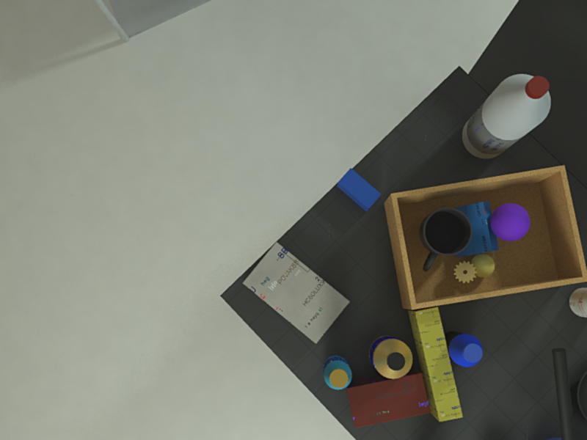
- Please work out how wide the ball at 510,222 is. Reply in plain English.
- The real-world width of the ball at 510,222 is close to 6.3 cm.
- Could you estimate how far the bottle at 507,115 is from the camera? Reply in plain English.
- Seen from the camera, the bottle at 507,115 lies at a depth of 104.4 cm.
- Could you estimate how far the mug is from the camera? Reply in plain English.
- The camera is separated from the mug by 122.8 cm.
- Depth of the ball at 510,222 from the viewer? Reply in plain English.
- Measured from the camera, the ball at 510,222 is 116.2 cm away.
